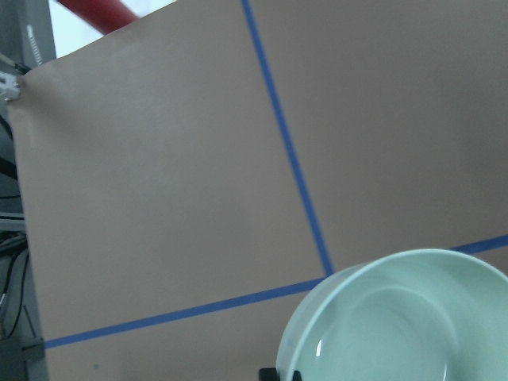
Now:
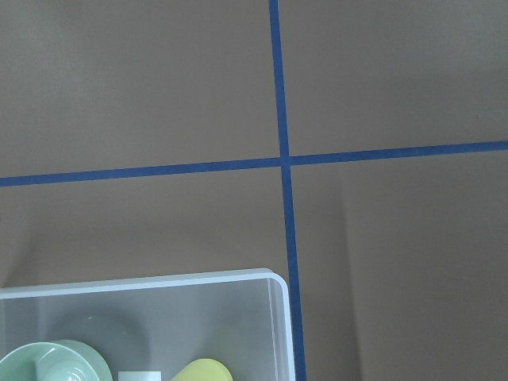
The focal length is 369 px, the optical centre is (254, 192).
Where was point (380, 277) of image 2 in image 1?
out of view
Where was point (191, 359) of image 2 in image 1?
out of view
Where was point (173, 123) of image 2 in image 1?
[218, 260]
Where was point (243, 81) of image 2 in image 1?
[273, 207]
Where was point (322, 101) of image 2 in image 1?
[355, 212]
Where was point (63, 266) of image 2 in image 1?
out of view
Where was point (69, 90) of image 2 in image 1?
[128, 245]
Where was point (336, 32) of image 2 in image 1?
[353, 139]
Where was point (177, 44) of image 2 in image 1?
[208, 185]
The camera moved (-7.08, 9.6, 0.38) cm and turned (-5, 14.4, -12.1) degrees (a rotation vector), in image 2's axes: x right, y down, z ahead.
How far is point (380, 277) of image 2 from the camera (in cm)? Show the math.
In image 1: out of view, so can't triangulate
Estimated depth ≈ 38.2 cm
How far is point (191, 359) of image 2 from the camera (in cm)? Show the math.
In image 1: out of view, so can't triangulate
Estimated depth ≈ 38.2 cm
